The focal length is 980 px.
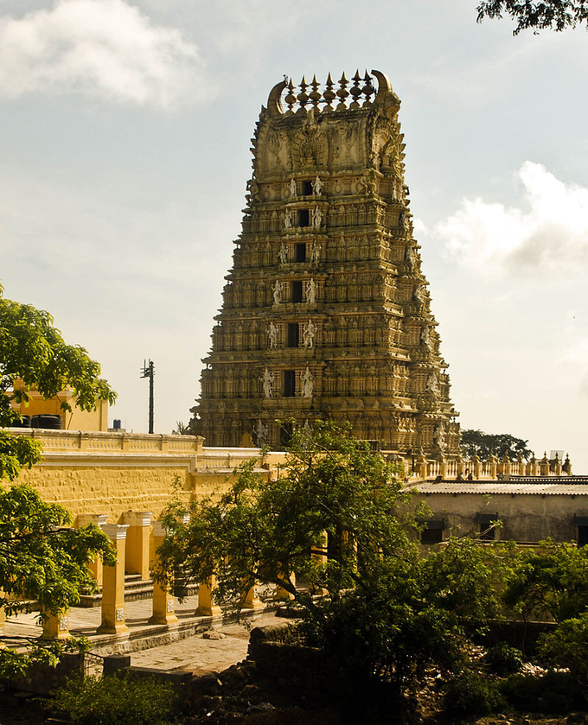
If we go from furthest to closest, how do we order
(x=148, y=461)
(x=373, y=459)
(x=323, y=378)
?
(x=323, y=378) > (x=148, y=461) > (x=373, y=459)

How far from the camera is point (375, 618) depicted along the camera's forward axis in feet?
61.5

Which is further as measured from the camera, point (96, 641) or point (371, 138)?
point (371, 138)

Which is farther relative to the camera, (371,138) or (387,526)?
(371,138)

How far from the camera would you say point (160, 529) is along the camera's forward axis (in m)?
24.7

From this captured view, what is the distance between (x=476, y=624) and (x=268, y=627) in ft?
14.4

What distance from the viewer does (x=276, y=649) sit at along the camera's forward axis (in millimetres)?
20422

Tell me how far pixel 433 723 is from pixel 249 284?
3481 centimetres

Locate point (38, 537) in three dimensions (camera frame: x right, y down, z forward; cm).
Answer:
(-391, 267, 1505)

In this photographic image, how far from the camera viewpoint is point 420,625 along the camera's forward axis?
18.6 meters

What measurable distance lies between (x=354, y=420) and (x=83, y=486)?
24.5 metres

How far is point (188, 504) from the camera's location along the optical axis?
2811 centimetres

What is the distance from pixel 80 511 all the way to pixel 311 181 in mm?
30601

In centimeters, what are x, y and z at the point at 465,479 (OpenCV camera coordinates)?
(782, 532, 4478)

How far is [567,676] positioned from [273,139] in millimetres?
38417

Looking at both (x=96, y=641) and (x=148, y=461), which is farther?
(x=148, y=461)

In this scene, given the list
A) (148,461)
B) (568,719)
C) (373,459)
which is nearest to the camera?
(568,719)

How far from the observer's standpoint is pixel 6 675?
14109mm

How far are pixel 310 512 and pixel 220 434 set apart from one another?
100 ft

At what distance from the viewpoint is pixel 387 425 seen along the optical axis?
4744 centimetres

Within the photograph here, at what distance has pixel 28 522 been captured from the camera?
15055mm

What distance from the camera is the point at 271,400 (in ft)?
161

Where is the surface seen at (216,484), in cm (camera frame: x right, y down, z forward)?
(-243, 383, 3088)
